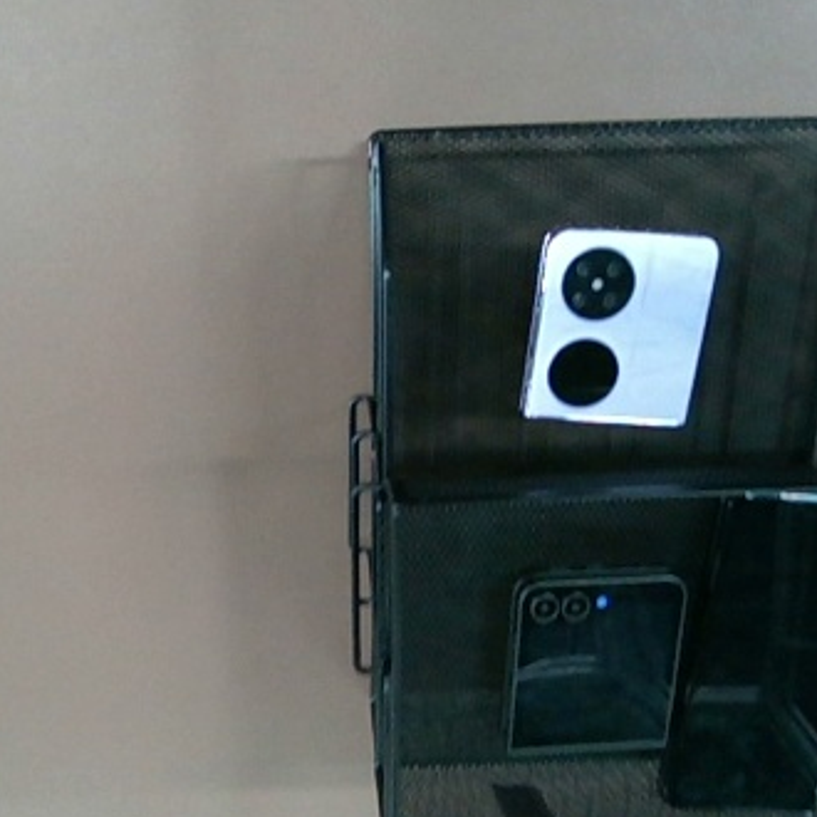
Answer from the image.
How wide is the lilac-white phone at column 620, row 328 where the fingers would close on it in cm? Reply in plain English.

Around 7.7 cm across.

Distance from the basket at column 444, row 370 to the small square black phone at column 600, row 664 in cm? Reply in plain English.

It's about 17.5 cm.

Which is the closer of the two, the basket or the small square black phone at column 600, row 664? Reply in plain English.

That's the small square black phone.

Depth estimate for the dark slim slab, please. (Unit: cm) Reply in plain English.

Its depth is about 42.4 cm.

